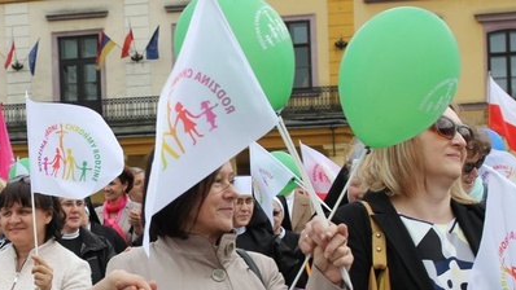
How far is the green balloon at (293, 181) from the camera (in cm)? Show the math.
Endpoints: (280, 150), (284, 196)
True span ≈ 38.3 cm
Span in the image = √((284 − 280)² + (196 − 150)²) = 46 px
Focal length ≈ 1250 px
Depth = focal length × true span ÷ span in the image = 1250 × 38.3 ÷ 46 = 1040.8 cm
